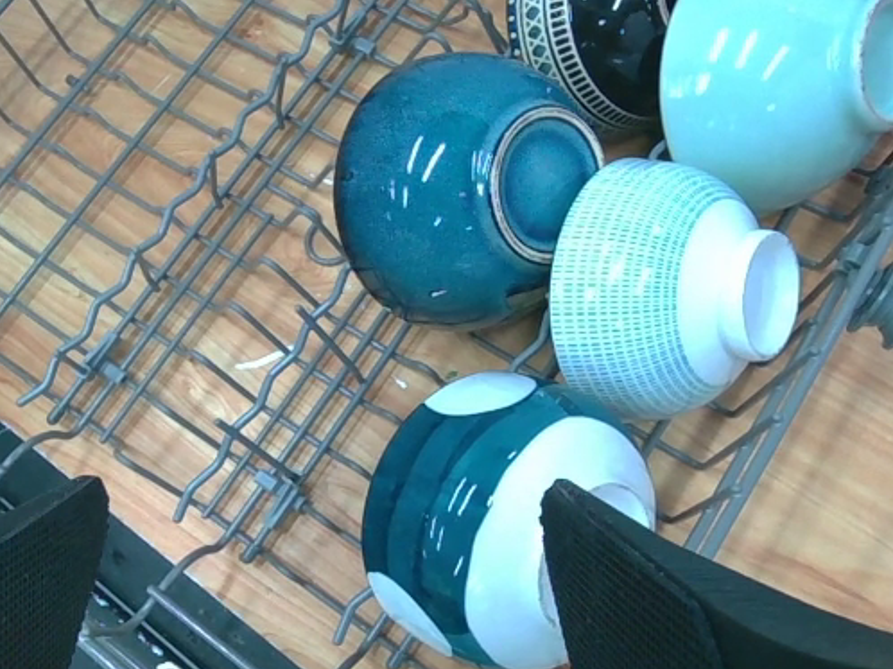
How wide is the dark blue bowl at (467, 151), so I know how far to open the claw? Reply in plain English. About 95 millimetres across.
